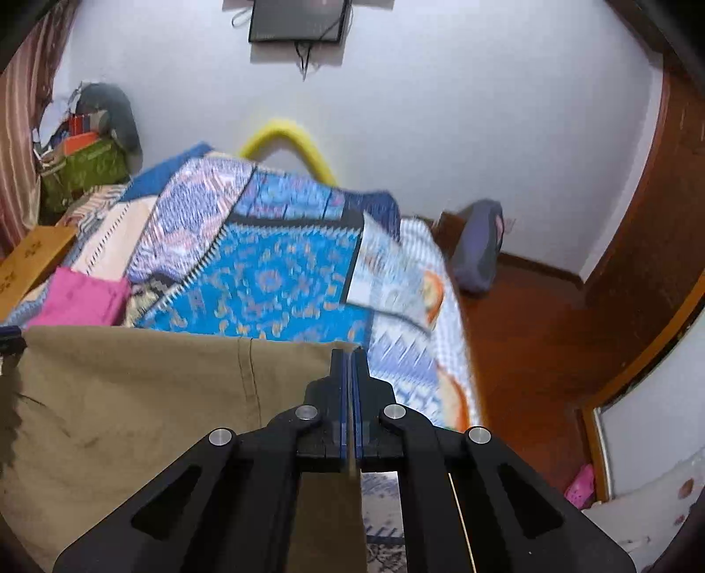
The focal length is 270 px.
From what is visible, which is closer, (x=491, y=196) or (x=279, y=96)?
(x=279, y=96)

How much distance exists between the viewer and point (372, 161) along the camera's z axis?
118.5 cm

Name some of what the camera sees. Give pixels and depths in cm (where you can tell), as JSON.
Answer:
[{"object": "wooden floor", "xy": [529, 353], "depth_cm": 101.3}, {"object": "grey bag", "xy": [478, 247], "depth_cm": 113.6}, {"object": "pants", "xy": [132, 419]}]

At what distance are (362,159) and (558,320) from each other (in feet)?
4.547

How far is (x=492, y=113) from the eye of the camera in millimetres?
927

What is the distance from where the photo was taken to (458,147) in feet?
3.544

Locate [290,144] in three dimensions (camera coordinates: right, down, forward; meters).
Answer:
(-0.253, -0.690, 1.121)

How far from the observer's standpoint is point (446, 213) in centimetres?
69.5

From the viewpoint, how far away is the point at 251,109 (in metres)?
1.008

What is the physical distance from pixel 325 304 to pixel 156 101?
153.1 cm

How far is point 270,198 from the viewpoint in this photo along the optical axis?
0.471 m

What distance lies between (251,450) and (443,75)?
4.396 feet

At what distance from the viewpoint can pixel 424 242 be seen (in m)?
0.604

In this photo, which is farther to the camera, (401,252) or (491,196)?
(491,196)

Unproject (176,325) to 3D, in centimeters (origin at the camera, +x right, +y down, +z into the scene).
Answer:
(-17.8, 3.6, 25.0)

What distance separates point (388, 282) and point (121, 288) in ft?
1.317

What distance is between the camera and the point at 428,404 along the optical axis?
0.248 meters

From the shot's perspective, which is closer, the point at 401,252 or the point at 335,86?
the point at 401,252
